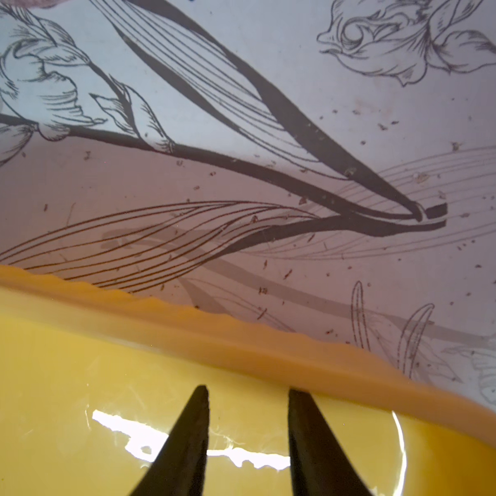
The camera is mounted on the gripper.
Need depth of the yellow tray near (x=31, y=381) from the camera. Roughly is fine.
127 mm
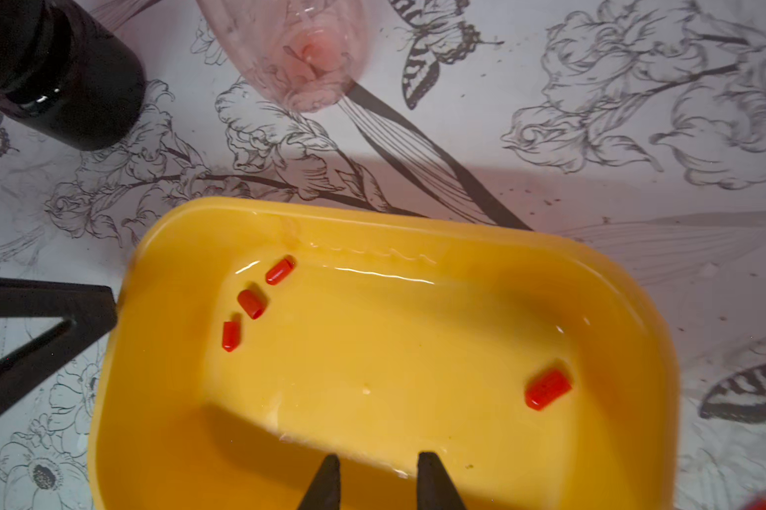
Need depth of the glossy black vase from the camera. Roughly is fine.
200 mm
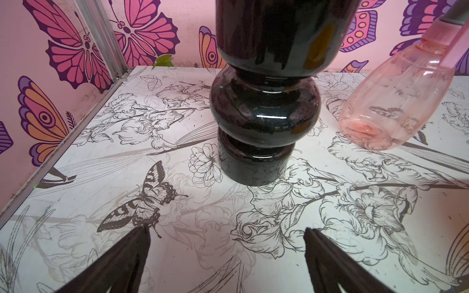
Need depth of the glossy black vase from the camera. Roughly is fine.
91 mm
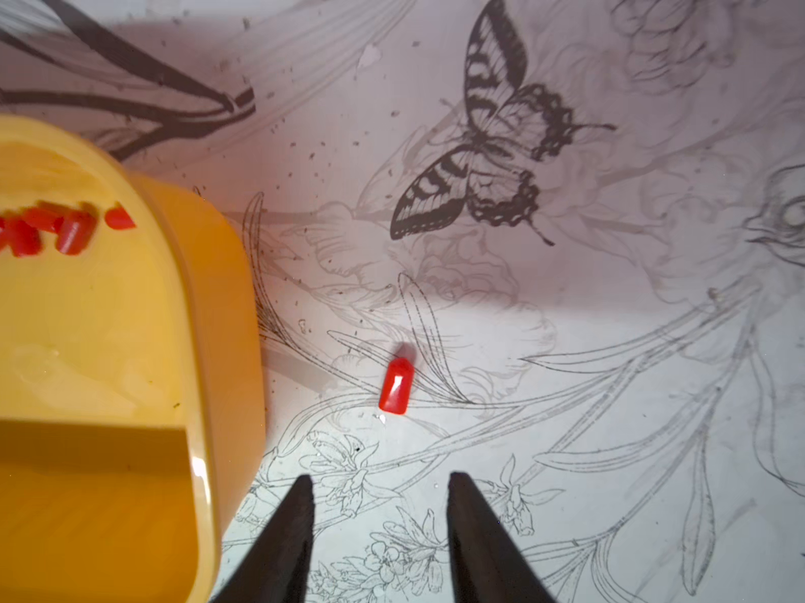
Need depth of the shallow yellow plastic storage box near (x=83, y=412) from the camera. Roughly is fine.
181 mm
